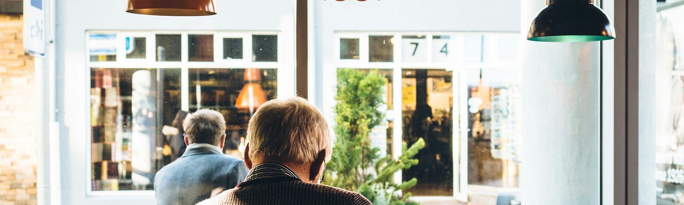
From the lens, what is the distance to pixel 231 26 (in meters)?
5.38

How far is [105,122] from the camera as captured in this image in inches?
215

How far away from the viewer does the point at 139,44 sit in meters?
5.41

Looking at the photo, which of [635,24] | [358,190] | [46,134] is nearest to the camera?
[635,24]

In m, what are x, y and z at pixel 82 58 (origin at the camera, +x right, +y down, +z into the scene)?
(-2.58, -0.44, 5.40)

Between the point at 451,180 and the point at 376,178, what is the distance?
1.32m

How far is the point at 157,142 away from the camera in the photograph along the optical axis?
17.8 ft

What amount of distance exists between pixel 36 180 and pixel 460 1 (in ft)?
14.6

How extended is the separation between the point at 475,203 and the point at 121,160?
142 inches

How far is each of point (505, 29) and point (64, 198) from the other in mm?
4725

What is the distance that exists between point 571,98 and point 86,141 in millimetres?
4494

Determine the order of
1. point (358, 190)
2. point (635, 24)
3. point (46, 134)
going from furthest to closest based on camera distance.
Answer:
1. point (46, 134)
2. point (358, 190)
3. point (635, 24)

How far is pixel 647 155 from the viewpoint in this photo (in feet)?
10.9

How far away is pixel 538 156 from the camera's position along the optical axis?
147 inches

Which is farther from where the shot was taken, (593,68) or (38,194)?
(38,194)

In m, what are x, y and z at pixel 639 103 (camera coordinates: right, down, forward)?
(1.81, 0.01, 3.30)

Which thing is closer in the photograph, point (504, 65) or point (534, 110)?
point (534, 110)

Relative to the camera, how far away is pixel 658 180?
3266mm

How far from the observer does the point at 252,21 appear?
539 centimetres

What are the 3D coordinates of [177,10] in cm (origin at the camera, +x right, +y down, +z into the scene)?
(-67, -37, 220)

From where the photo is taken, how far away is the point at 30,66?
16.9ft

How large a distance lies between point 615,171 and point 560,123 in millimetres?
450
